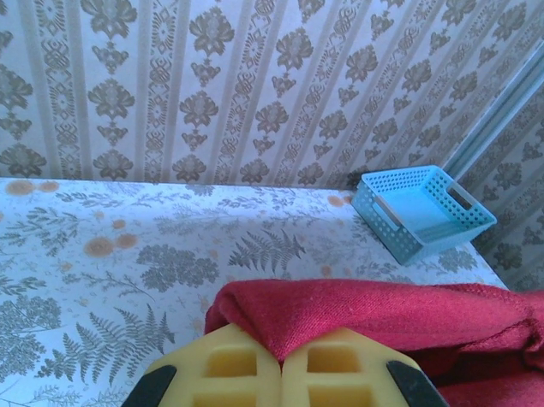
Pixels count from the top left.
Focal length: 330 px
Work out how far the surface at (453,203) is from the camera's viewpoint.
I'd estimate 85.0 cm.
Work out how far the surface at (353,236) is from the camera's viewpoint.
I'd estimate 71.2 cm.
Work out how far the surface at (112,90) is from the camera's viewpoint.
I'd estimate 52.7 cm.
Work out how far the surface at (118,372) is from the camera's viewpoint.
I'd estimate 40.7 cm.
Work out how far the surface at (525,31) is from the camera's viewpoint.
I'd estimate 66.8 cm.
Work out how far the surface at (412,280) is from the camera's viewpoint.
I'd estimate 66.8 cm.
